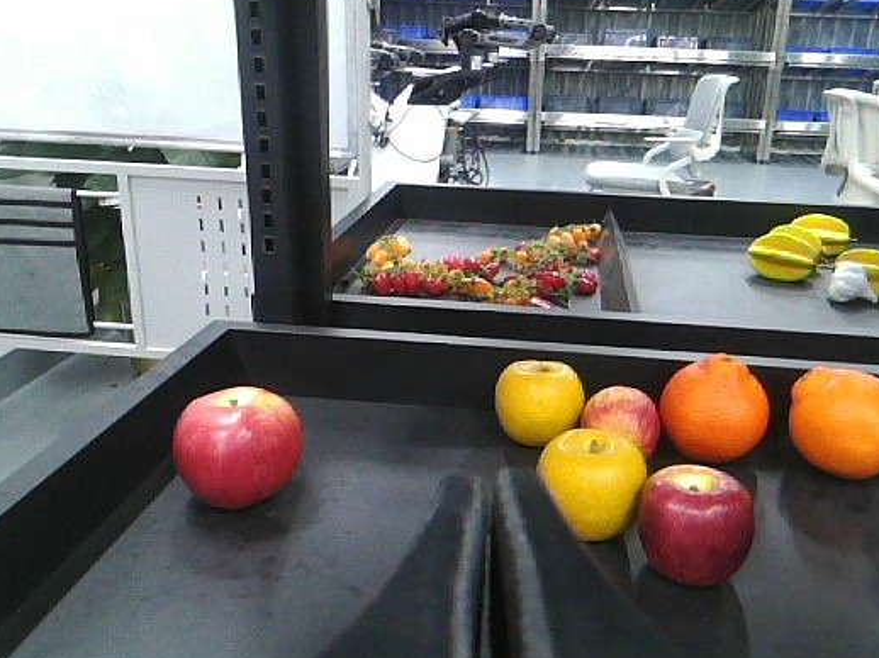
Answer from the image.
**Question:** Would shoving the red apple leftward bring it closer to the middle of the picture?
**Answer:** Yes.

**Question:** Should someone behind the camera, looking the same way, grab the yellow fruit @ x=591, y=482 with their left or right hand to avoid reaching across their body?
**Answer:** Right.

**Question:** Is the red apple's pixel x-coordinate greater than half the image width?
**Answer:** Yes.

